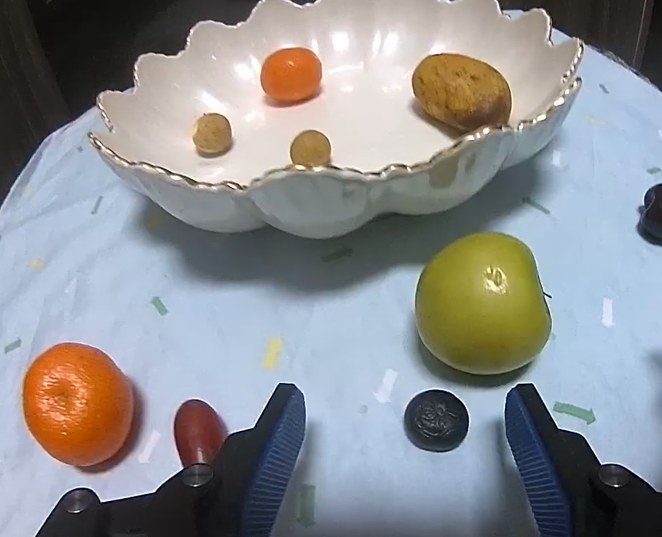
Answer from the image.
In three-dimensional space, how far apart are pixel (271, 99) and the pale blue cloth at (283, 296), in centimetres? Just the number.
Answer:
18.1
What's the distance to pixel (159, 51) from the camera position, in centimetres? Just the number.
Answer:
49.8
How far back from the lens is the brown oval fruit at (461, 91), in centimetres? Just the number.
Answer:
22.0
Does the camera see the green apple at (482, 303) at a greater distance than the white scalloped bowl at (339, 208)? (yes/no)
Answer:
no
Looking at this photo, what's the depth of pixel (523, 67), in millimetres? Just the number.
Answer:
234
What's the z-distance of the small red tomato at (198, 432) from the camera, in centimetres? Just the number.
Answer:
13.6
